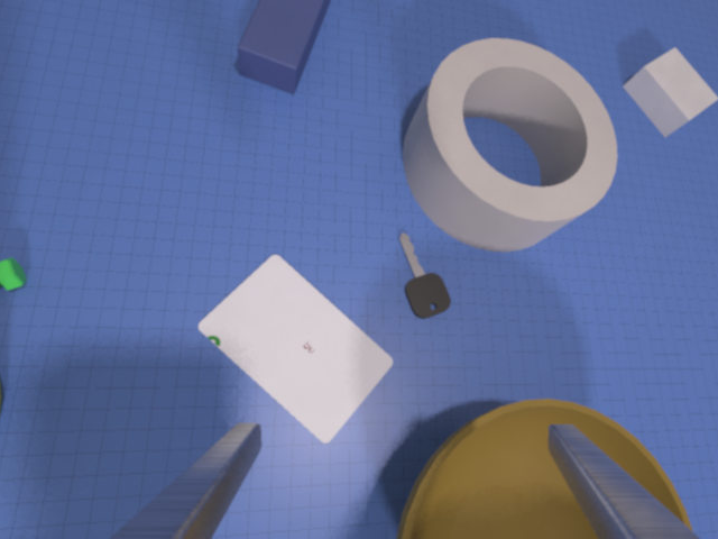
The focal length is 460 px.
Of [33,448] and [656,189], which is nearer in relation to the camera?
[33,448]

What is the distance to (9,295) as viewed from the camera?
0.725 feet

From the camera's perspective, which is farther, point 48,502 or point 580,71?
point 580,71

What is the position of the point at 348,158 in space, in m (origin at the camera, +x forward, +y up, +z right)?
(0.274, 0.066, -0.006)

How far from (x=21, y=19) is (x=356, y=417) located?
277 mm

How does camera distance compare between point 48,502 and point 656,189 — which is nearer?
point 48,502

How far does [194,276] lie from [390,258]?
10.3 cm

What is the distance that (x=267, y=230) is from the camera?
0.827 feet

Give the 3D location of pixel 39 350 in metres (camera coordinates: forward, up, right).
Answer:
(0.216, -0.036, -0.141)

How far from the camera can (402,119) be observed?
0.290m

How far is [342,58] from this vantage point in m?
0.295

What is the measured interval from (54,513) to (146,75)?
219mm

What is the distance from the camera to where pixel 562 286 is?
0.903 ft

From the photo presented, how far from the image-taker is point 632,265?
29.0cm

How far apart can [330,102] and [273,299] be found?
0.128 meters

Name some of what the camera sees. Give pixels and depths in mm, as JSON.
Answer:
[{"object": "key", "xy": [423, 286], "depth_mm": 255}, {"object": "card", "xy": [297, 347], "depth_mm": 236}, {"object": "block", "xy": [281, 40], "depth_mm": 262}]

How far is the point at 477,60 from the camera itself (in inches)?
9.95

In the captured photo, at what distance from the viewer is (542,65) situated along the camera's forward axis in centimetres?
26.1
